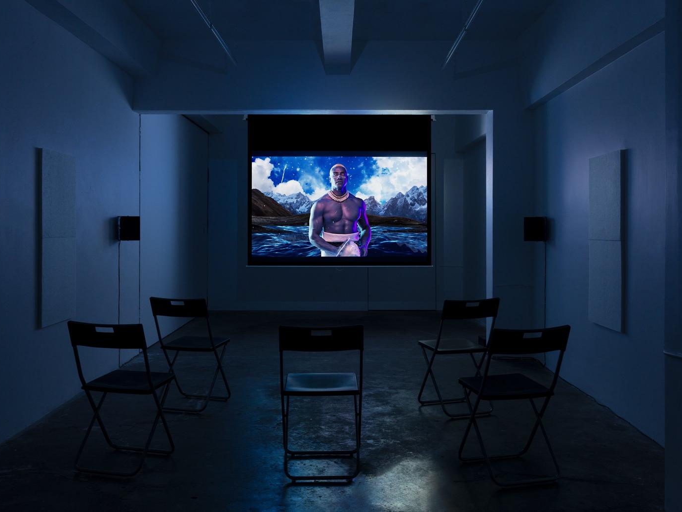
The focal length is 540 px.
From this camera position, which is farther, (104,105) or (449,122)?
(449,122)

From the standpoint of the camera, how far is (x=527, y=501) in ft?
8.32

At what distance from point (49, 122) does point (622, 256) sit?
4.20 meters

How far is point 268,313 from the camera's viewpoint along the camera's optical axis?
28.5ft

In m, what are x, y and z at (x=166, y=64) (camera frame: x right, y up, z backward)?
(-1.80, 1.98, -5.59)

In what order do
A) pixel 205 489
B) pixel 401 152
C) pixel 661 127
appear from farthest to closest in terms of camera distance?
1. pixel 401 152
2. pixel 661 127
3. pixel 205 489

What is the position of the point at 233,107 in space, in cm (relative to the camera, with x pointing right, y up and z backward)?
(-110, 153, -557)

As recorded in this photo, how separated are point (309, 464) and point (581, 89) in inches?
143

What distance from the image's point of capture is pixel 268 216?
8412 millimetres

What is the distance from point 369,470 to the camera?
288 cm

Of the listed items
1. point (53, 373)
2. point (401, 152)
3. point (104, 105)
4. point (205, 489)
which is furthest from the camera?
point (401, 152)

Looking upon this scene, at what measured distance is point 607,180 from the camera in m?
3.92

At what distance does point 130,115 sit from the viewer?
5491mm

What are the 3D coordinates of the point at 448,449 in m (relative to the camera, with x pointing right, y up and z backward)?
(0.63, -1.13, -3.17)

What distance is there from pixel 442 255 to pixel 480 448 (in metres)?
5.90

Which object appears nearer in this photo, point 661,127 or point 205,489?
point 205,489

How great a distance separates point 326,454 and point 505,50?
4.55m

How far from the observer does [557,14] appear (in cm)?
468

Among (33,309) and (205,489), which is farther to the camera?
(33,309)

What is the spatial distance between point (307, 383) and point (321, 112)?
3.52m

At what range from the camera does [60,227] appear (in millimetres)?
4077

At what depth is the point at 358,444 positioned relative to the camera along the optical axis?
286 cm

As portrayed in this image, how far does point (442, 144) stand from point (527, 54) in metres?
3.32
